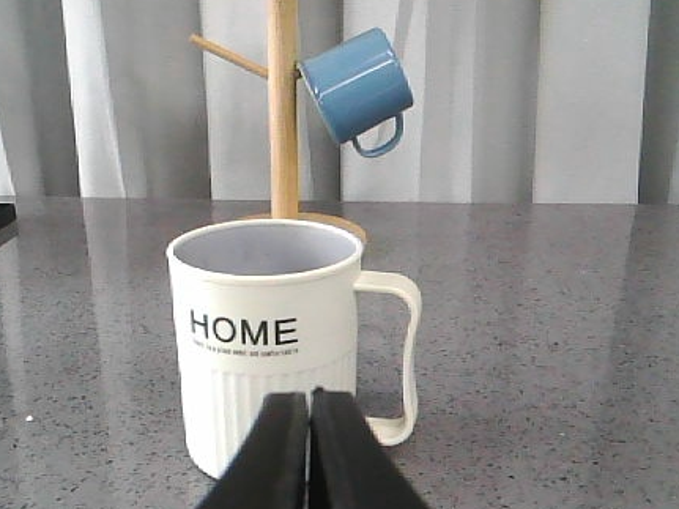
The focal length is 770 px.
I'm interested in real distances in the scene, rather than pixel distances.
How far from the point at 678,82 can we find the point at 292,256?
1.626 feet

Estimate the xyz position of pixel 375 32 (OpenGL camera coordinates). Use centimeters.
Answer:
(2.7, 16.4, -57.7)

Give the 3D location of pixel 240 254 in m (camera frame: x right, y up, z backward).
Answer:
(-0.047, 0.000, -0.365)

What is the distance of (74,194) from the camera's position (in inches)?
31.78

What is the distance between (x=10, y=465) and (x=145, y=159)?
0.499 meters

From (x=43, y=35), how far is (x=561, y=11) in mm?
493

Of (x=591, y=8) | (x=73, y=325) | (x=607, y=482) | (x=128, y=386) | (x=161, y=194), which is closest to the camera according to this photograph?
(x=607, y=482)

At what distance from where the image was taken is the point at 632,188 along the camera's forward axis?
2.427ft

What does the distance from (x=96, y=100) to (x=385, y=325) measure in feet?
1.427

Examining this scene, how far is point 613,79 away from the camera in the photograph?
27.78 inches

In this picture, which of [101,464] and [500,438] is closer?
[101,464]

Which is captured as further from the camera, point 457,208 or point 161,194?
point 161,194

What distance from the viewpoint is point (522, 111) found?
2.422 feet

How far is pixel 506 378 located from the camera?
16.52 inches

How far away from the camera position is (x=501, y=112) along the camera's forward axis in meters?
0.733

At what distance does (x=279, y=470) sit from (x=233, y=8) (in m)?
0.691

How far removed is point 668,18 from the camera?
27.27 inches

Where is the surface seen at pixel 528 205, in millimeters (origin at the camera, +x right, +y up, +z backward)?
(177, 46, -738)

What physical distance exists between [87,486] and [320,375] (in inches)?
4.29

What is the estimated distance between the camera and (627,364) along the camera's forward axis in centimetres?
43.8

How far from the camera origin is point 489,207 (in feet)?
2.398

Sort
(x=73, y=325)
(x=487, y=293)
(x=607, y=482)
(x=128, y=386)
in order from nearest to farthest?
(x=607, y=482)
(x=128, y=386)
(x=73, y=325)
(x=487, y=293)

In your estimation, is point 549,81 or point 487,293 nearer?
point 487,293
